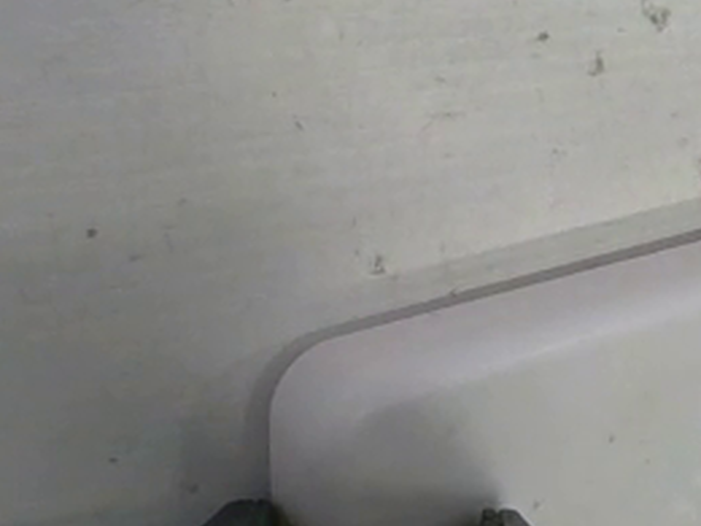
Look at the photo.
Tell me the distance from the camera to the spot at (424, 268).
About 15.2 centimetres.
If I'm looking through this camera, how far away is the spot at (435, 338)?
I'd say 14.3 centimetres.
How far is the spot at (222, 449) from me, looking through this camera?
It's 14.5 centimetres away.
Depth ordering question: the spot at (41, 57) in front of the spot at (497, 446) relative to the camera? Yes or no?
yes
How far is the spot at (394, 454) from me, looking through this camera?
I'd say 13.7 centimetres.
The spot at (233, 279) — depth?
Approximately 13.9 centimetres.
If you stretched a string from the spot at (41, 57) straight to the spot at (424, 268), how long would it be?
That's roughly 5.5 centimetres.
